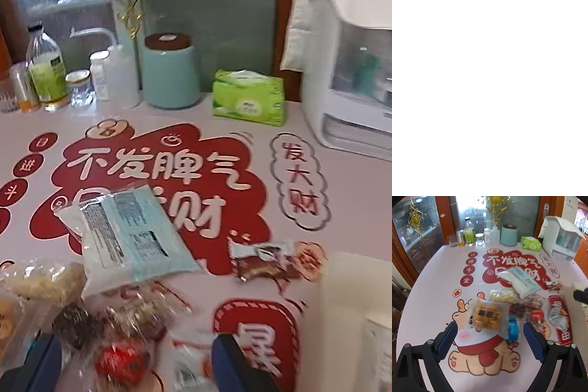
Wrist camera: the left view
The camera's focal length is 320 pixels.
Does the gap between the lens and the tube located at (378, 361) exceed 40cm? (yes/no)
no

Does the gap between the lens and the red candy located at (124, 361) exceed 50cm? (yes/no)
no

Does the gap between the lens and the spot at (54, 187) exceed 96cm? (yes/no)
no

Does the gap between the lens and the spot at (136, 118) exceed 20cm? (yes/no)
yes

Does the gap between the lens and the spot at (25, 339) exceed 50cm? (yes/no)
no

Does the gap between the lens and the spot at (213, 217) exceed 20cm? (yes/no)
yes

